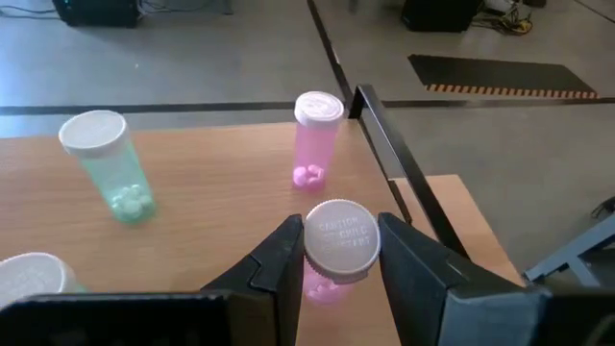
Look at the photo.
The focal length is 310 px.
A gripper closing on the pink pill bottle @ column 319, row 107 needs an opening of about 2.3 cm.
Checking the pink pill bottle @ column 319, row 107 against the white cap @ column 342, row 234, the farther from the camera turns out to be the pink pill bottle.
